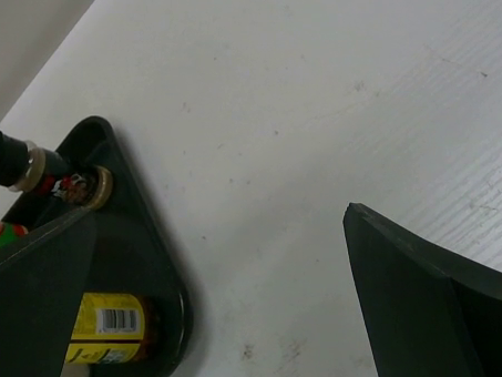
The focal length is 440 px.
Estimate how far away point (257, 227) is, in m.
0.279
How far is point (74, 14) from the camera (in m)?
0.543
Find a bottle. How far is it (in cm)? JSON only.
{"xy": [1, 160], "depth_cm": 30.6}
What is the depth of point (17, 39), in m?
0.532
